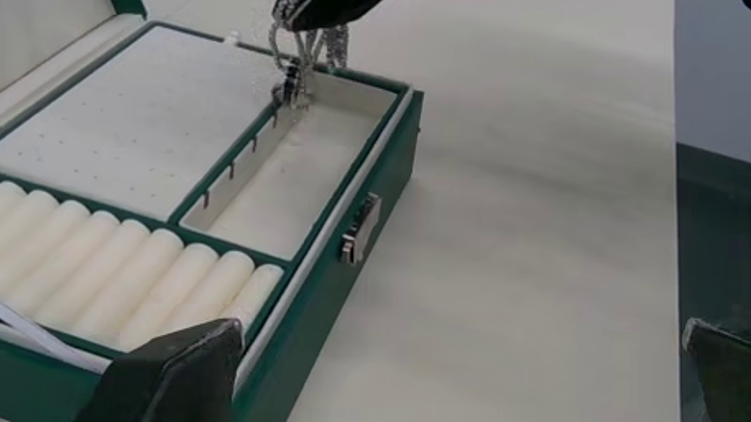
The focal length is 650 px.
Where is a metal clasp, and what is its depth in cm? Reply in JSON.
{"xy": [360, 235], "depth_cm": 27.7}
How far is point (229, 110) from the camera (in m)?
0.32
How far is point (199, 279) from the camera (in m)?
0.25
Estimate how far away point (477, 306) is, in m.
0.32
